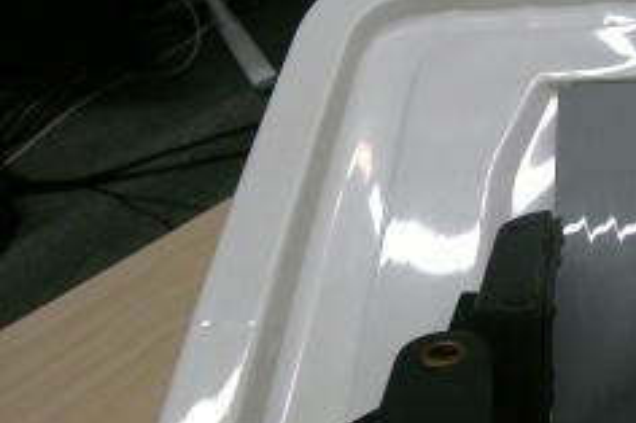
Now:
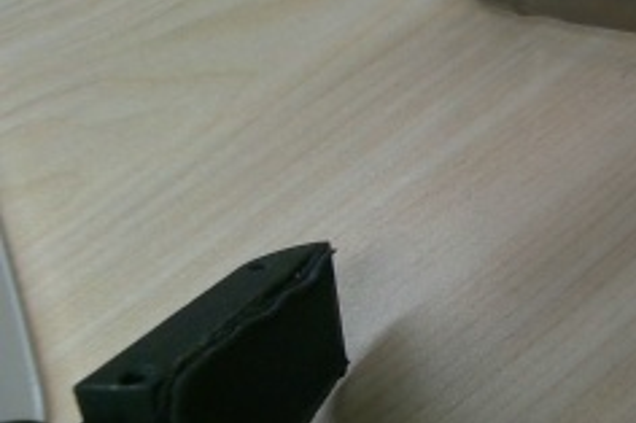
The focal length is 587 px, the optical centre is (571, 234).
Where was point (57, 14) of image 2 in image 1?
out of view
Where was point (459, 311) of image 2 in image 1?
out of view
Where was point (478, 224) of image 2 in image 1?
out of view
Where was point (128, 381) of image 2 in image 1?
on the gripper
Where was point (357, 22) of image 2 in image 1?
out of view
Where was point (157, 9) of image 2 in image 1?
out of view
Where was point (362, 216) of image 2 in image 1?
out of view
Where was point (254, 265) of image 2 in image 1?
on the gripper
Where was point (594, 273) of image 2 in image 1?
out of view
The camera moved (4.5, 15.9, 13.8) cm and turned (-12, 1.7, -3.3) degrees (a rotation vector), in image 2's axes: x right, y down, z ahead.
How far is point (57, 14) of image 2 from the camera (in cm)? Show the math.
Same point in image 1: out of view, so can't triangulate
Depth by eye: about 14.0 cm
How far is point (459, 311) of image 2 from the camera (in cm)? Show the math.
Same point in image 1: out of view, so can't triangulate
Depth by eye: about 10.6 cm
